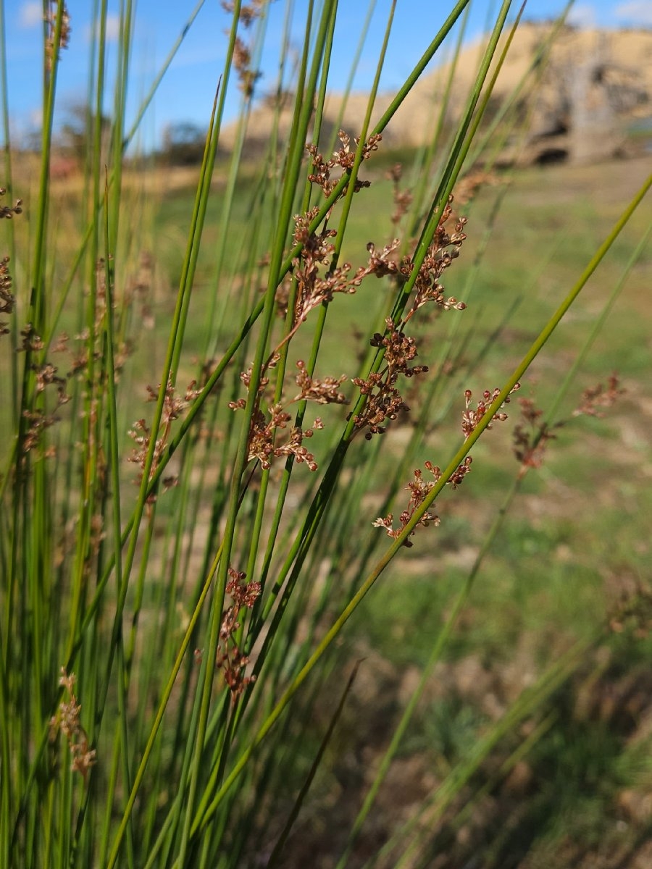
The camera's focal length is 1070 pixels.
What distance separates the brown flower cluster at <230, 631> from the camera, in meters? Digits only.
0.371
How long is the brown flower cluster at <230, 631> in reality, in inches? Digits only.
1.8
